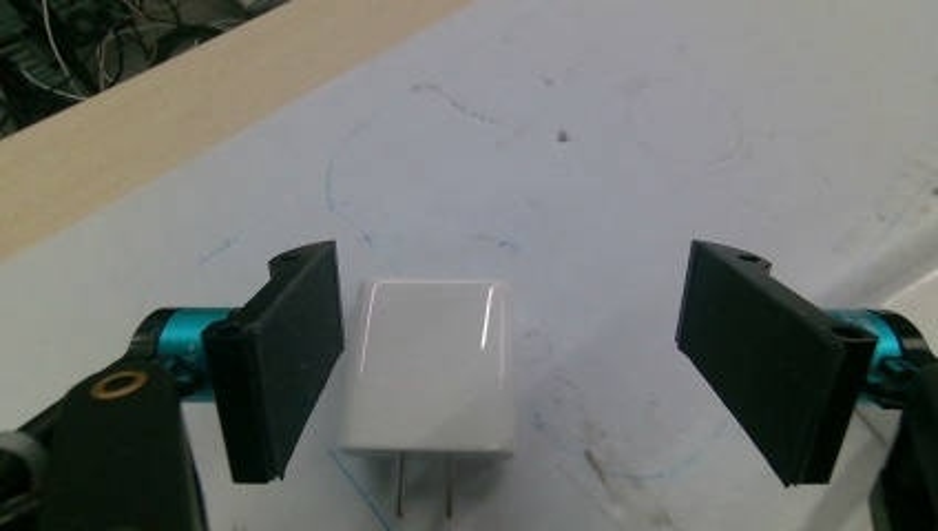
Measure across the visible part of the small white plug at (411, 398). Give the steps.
Real size ≈ 4.5 cm
Edges: (346, 398), (514, 398)
Size in pixels = 514 - 346 = 168 px
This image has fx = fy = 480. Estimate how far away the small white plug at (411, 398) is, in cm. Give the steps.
Depth = focal length × real size / size in pixels = 480 × 4.5 / 168 = 12.9 cm
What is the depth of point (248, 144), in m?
0.204
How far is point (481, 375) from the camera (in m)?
0.131
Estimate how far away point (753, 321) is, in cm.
8.4
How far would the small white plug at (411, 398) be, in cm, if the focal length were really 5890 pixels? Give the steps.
Depth = focal length × real size / size in pixels = 5890 × 4.5 / 168 = 157.8 cm
